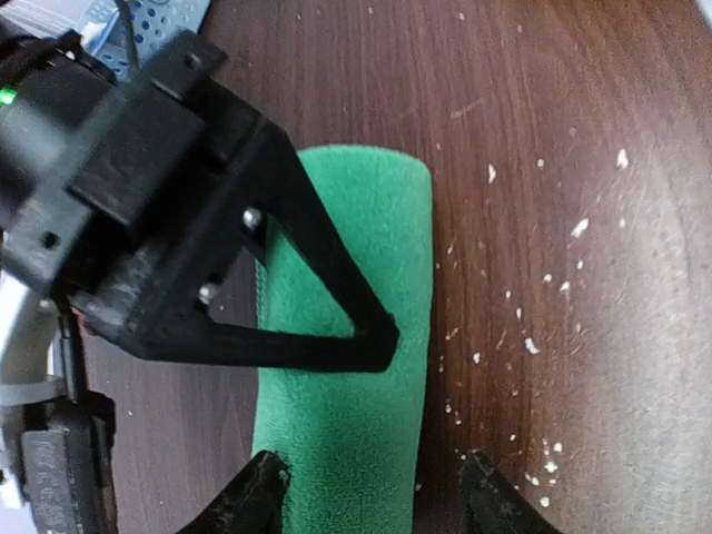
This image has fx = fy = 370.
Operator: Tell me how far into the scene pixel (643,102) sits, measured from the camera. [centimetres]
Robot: The camera is 10.9 cm from pixel (643,102).
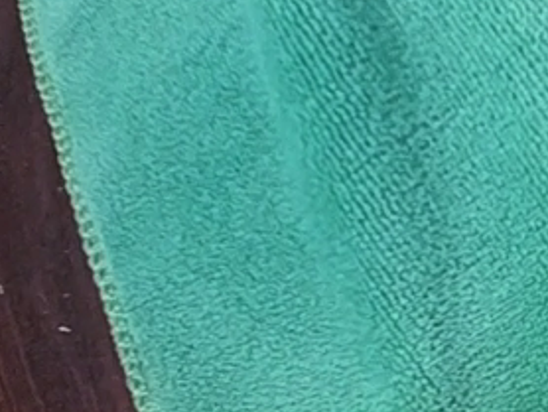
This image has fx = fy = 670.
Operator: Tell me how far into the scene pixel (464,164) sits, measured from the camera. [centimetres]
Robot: The camera is 10.0 cm from pixel (464,164).
